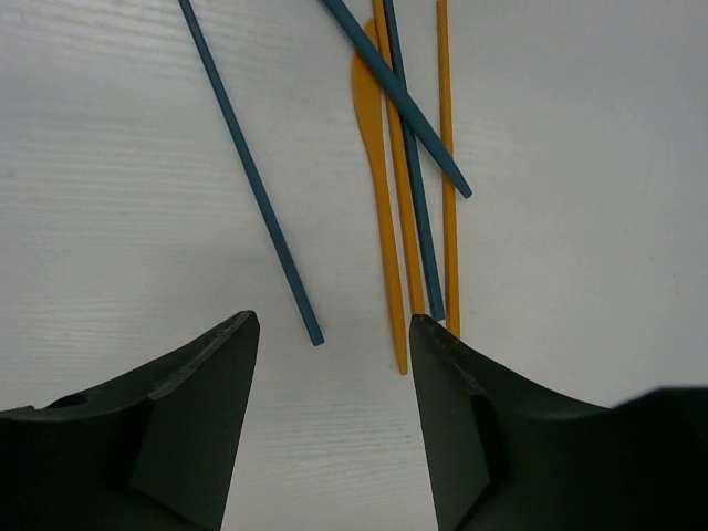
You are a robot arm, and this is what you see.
Q1. Please give distance of the surface at (283, 383) from the surface at (228, 237). Use centimeters. A rough figure will do. Leave out the unit.
A1. 9

Q2. How far back from the lens is the surface at (283, 383) in centimeters? A rough figure will do. Leave out the unit.
A2. 24

Q3. How far is the surface at (349, 178) from where the picture was taken in centimeters? A rough figure will do. Leave out the unit.
A3. 22

Q4. The surface at (295, 281) — depth in centimeters? A rough figure will do. Leave out the unit.
A4. 22

Q5. is the camera less than 40 cm away from the surface at (630, 228)
(Y/N)
A5. Y

Q6. What distance is the surface at (228, 237) from the camera at in centimeters? A rough figure will do. Leave out the unit.
A6. 21

